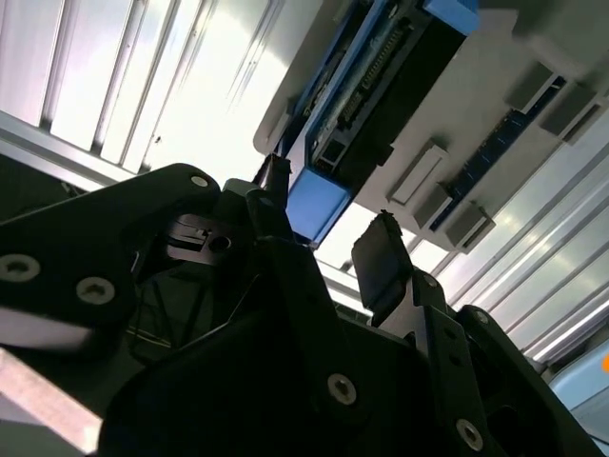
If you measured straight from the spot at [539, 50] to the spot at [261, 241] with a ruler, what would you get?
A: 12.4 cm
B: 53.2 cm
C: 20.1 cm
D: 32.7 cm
A
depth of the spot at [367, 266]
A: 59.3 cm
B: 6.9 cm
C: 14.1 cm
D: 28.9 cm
C
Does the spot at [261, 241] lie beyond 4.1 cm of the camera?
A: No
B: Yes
B
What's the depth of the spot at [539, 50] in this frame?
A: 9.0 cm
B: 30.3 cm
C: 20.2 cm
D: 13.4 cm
D
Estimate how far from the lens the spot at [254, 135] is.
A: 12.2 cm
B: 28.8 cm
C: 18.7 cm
B
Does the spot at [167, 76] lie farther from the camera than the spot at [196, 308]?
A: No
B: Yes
A
